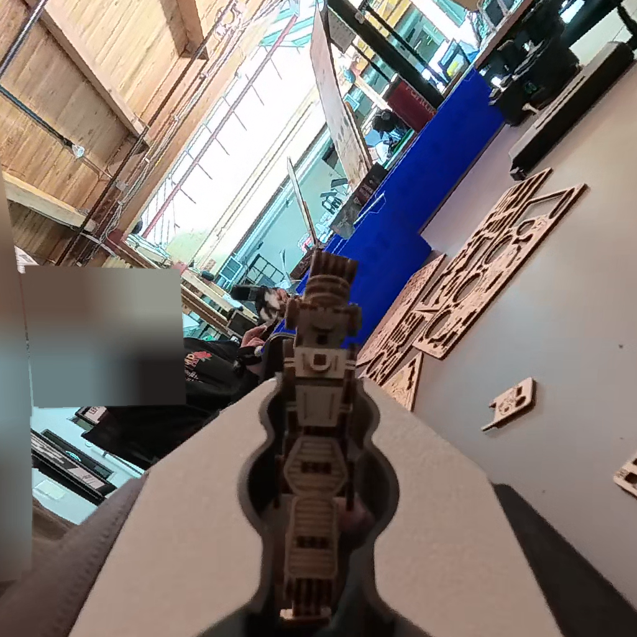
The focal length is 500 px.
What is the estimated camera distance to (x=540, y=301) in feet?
1.077

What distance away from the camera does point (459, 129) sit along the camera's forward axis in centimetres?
99.0

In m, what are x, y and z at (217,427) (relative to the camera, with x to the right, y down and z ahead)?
(-0.022, 0.024, 0.106)

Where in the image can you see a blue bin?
(401,216)

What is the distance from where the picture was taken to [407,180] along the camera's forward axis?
98.4cm

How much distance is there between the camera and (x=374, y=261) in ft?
2.371

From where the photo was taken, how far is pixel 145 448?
4.633 feet

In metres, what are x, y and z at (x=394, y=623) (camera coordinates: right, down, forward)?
(0.011, 0.042, 0.062)

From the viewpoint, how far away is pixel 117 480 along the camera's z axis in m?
4.025

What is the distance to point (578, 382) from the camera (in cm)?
23.0

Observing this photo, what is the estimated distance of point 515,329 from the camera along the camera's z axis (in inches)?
13.02
